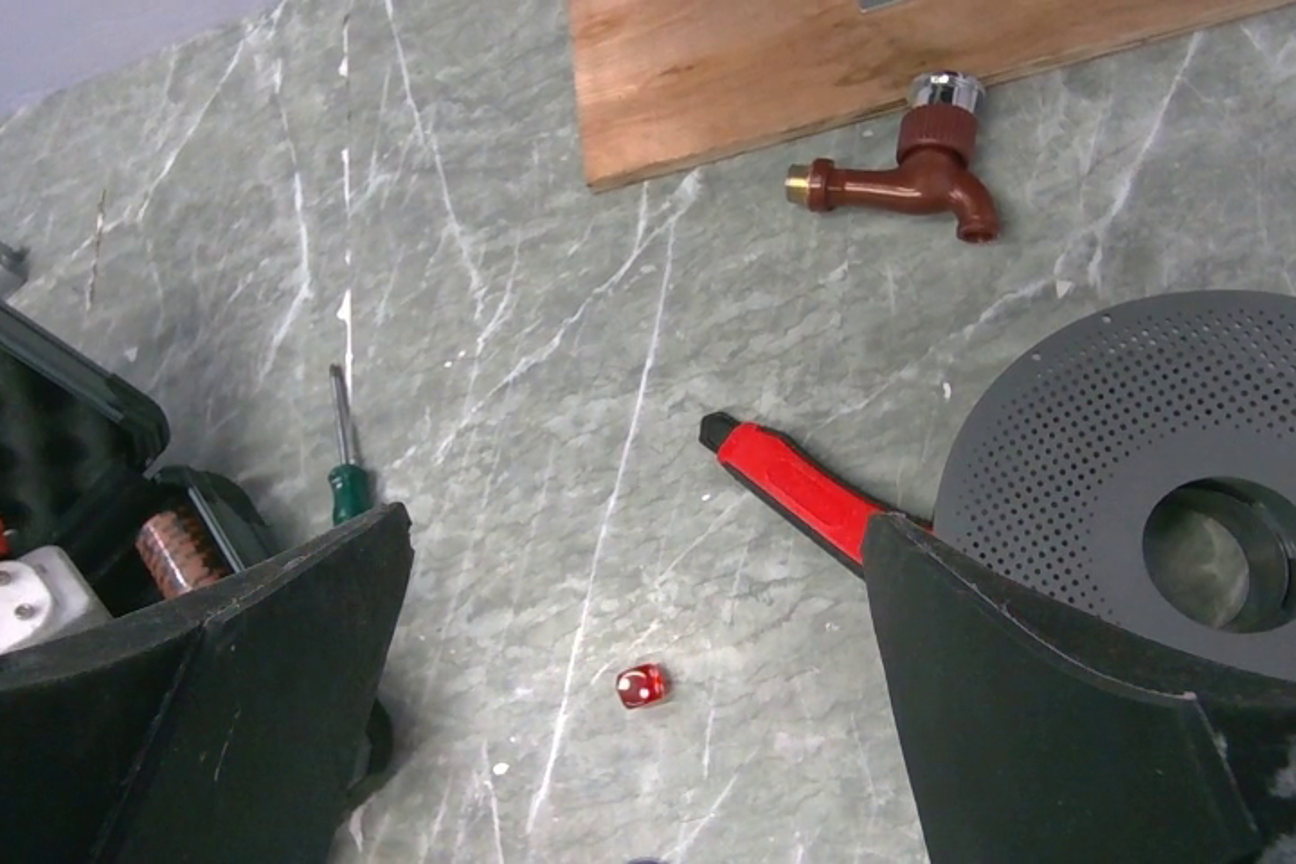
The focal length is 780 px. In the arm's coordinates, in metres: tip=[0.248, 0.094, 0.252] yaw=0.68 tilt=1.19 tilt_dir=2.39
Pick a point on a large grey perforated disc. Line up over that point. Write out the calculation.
Large grey perforated disc: at (1217, 486)
Spot straight below the gripper: (812, 609)
Error right in the image ≈ 0.163 m
Error up in the image ≈ 0.041 m
Image right, in the arm's axes = (cos(yaw), sin(yaw)) = (cos(0.68), sin(0.68)) = (0.778, 0.629)
Image up, in the arm's axes = (-sin(yaw), cos(yaw)) = (-0.629, 0.778)
Move = error right × image right + error up × image up = 0.163 × (0.778, 0.629) + 0.041 × (-0.629, 0.778) = (0.101, 0.134) m
Goal = tip + move = (0.248, 0.094) + (0.101, 0.134) = (0.349, 0.228) m
Length of the move = √(0.101² + 0.134²) = 0.168 m
Lined up before moving (within 0.02 m)? 0.168 ≥ 0.02, so no
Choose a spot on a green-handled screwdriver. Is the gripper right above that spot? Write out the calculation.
Green-handled screwdriver: at (350, 459)
Spot straight below the gripper: (812, 609)
Error right in the image ≈ -0.268 m
Error up in the image ≈ 0.090 m
Image right, in the arm's axes = (cos(yaw), sin(yaw)) = (cos(0.68), sin(0.68)) = (0.778, 0.629)
Image up, in the arm's axes = (-sin(yaw), cos(yaw)) = (-0.629, 0.778)
Move = error right × image right + error up × image up = -0.268 × (0.778, 0.629) + 0.090 × (-0.629, 0.778) = (-0.265, -0.099) m
Goal = tip + move = (0.248, 0.094) + (-0.265, -0.099) = (-0.017, -0.005) m
Length of the move = √((-0.265)² + (-0.099)²) = 0.283 m
Lined up (within 0.02 m)? 0.283 ≥ 0.02, so no
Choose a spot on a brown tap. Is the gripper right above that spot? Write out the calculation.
Brown tap: at (920, 171)
Spot straight below the gripper: (812, 609)
Error right in the image ≈ 0.068 m
Error up in the image ≈ 0.210 m
Image right, in the arm's axes = (cos(yaw), sin(yaw)) = (cos(0.68), sin(0.68)) = (0.778, 0.629)
Image up, in the arm's axes = (-sin(yaw), cos(yaw)) = (-0.629, 0.778)
Move = error right × image right + error up × image up = 0.068 × (0.778, 0.629) + 0.210 × (-0.629, 0.778) = (-0.079, 0.206) m
Goal = tip + move = (0.248, 0.094) + (-0.079, 0.206) = (0.169, 0.300) m
Length of the move = √((-0.079)² + 0.206²) = 0.221 m
Lined up (within 0.02 m)? 0.221 ≥ 0.02, so no
